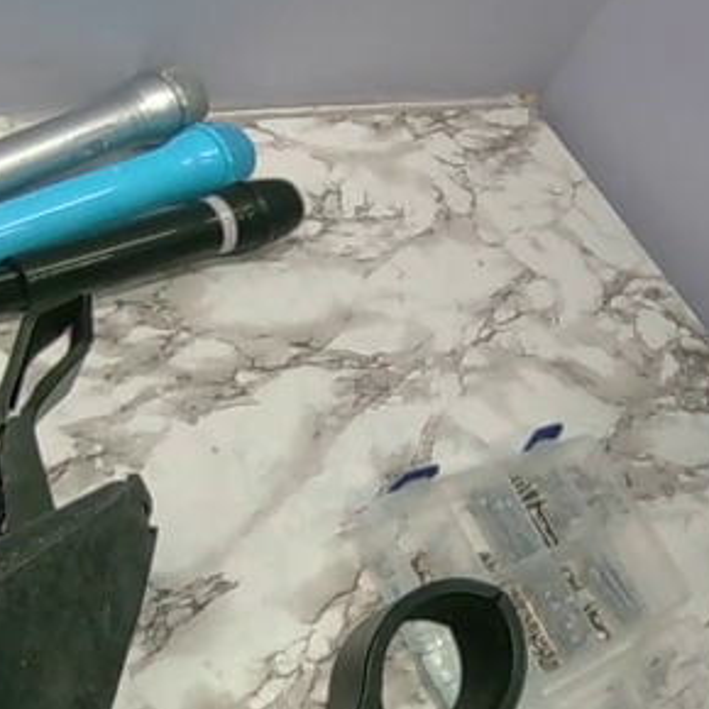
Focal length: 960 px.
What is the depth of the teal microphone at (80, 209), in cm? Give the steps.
True size ≈ 3.6 cm
Endpoints: (69, 179), (91, 236)
Apparent size = √((91 − 69)² + (236 − 179)²) = 61 px
Distance from the camera = focal length × true size / apparent size = 960 × 3.6 / 61 = 56.7 cm
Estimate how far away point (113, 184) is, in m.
0.572
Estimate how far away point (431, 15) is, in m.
0.788
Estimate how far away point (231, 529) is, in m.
0.524
